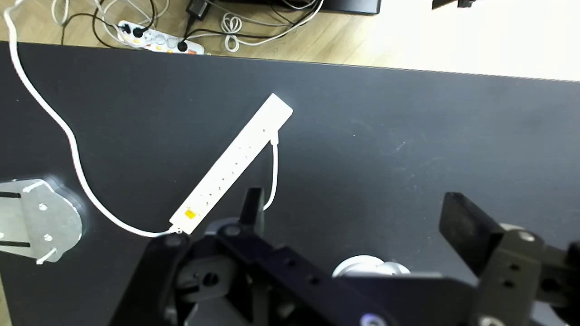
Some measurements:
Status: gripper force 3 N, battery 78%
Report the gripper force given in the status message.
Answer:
3 N
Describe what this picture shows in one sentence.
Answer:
A white power strip with a plug in one end lies on a dark tabletop, seen past black gripper parts, with more cables and another power strip on the wooden floor beyond.
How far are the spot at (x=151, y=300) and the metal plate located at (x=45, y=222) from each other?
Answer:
around 763 mm
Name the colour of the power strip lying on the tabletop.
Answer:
White
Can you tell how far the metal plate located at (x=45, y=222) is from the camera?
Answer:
around 681 mm
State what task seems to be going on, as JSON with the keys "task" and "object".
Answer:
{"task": "possibly plugging in or unplugging a plug", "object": "white power strip"}
